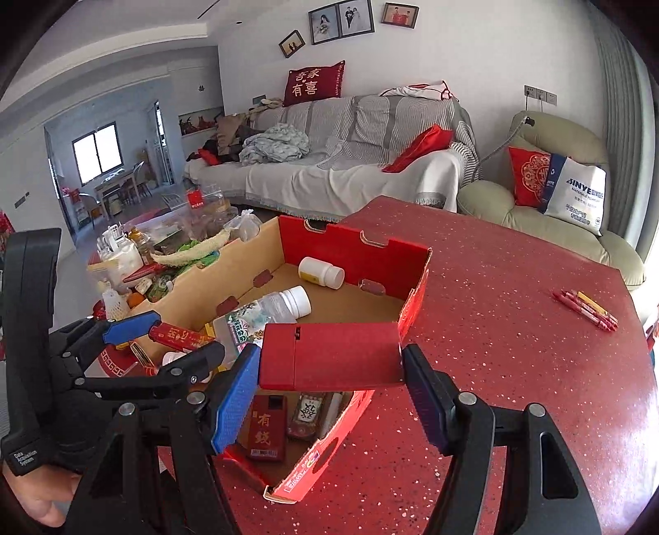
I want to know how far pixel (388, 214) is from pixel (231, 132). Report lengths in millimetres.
2336 mm
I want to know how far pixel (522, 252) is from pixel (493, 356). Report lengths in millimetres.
312 mm
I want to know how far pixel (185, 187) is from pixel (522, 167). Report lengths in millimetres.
3102 mm
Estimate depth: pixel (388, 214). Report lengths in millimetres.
Approximately 594 mm.
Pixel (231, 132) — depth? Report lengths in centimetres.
The camera is 211.3 cm from pixel (231, 132).
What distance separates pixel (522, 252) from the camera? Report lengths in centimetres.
Maybe 42.8 cm.
